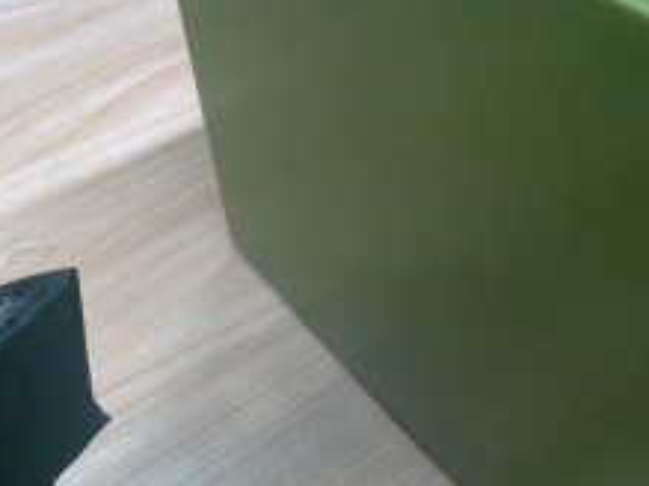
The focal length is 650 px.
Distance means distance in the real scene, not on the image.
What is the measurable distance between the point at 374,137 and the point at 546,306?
41 millimetres

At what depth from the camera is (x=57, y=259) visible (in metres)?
0.216

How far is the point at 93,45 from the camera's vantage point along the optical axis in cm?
30.1

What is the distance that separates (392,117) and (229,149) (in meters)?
0.077

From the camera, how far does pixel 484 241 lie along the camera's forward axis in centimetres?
10.1

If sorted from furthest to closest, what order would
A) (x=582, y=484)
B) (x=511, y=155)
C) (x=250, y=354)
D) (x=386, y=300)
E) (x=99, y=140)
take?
1. (x=99, y=140)
2. (x=250, y=354)
3. (x=386, y=300)
4. (x=582, y=484)
5. (x=511, y=155)

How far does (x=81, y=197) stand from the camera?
9.28 inches

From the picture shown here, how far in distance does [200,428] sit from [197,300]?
0.144 ft

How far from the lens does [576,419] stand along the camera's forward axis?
10.3cm

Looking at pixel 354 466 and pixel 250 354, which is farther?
pixel 250 354

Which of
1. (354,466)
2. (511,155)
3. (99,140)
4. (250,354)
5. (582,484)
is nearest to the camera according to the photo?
(511,155)

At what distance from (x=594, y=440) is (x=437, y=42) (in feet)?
0.219

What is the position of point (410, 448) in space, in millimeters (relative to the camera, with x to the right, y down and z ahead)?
(23, 55, 167)

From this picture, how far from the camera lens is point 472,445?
0.460ft

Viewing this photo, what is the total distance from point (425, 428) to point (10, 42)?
26.6 centimetres

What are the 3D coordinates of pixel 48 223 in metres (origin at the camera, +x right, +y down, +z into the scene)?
(-0.097, -0.007, 0.227)

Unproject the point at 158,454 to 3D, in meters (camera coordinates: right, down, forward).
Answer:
(-0.044, 0.057, 0.169)

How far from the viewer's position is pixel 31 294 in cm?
8.1

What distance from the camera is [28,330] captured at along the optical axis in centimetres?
7.6

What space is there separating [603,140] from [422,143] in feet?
0.110

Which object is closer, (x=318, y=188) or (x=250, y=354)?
(x=318, y=188)

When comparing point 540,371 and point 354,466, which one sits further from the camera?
point 354,466

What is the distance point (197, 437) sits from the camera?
0.172 meters
